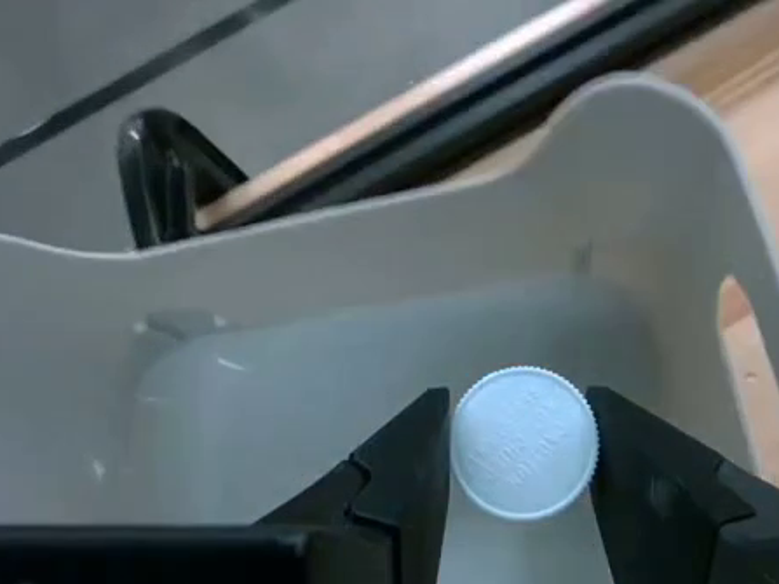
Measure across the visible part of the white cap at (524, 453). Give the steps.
Real size ≈ 2.5 cm
Endpoints: (524, 366), (524, 520)
Size in the image = 520 - 366 = 154 px
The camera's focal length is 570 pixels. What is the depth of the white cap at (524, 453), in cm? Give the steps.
Distance = focal length * real size / size in the image = 570 * 2.5 / 154 = 9.3 cm
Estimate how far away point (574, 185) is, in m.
0.140
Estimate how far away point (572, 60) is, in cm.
19.6
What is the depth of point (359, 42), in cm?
137.4
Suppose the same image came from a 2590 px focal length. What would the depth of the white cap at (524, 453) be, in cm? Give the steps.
Distance = focal length * real size / size in the image = 2590 * 2.5 / 154 = 42.0 cm
